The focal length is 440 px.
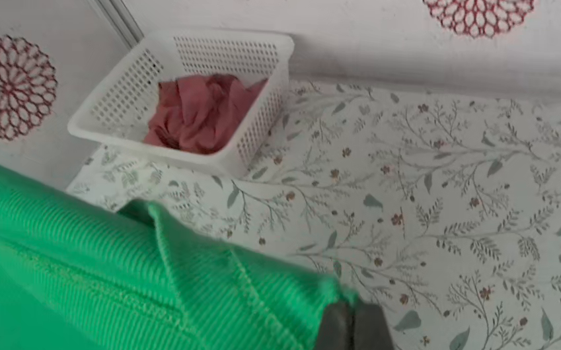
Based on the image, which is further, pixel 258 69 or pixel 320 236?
pixel 258 69

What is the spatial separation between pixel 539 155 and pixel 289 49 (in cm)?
42.4

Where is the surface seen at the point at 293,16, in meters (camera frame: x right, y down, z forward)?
(0.022, -0.270, 0.776)

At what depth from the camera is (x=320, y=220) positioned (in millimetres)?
669

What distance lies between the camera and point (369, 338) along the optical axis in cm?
8.6

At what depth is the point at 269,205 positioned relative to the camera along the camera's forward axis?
718 millimetres

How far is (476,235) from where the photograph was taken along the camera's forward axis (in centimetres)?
56.9

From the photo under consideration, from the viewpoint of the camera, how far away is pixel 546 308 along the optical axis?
49.9 centimetres

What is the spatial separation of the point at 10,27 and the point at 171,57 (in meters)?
0.267

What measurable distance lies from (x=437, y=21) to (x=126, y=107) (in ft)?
1.952

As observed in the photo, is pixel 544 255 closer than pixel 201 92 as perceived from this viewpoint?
Yes

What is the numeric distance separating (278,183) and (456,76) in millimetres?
349

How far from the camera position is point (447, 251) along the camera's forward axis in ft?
1.885

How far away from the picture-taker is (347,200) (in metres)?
0.671

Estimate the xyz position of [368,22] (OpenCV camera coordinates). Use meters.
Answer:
(0.149, -0.243, 0.713)

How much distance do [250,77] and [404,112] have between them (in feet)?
1.037

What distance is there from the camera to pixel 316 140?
751mm

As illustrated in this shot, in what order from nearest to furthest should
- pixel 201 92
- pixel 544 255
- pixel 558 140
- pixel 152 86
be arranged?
pixel 544 255, pixel 558 140, pixel 201 92, pixel 152 86

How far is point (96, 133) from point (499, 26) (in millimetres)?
671

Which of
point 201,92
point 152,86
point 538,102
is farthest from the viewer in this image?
point 152,86

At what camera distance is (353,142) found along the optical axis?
0.720 m

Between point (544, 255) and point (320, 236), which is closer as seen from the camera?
point (544, 255)

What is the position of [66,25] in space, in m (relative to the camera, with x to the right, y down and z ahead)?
(-0.406, -0.276, 0.896)
